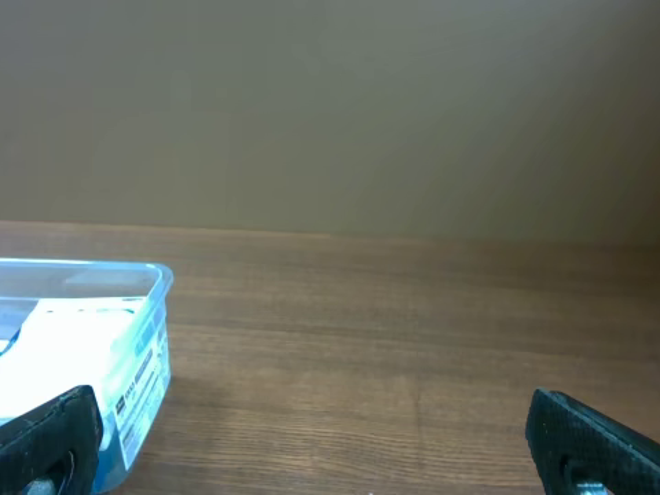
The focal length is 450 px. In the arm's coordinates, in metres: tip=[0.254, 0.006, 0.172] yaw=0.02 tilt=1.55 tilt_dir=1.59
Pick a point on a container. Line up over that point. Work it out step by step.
Container: at (44, 337)
Spot straight below the gripper: below the image
Error right in the image ≈ -0.178 m
Error up in the image ≈ 0.161 m
Image right, in the arm's axes = (cos(yaw), sin(yaw)) = (cos(0.02), sin(0.02)) = (1.000, 0.020)
Image up, in the arm's axes = (-sin(yaw), cos(yaw)) = (-0.020, 1.000)
Move = error right × image right + error up × image up = -0.178 × (1.000, 0.020) + 0.161 × (-0.020, 1.000) = (-0.181, 0.157) m
New position = tip + move = (0.254, 0.006) + (-0.181, 0.157) = (0.073, 0.163) m
Length of the move = √((-0.181)² + 0.157²) = 0.240 m
Already lined up (within 0.02 m)? 0.240 ≥ 0.02, so no
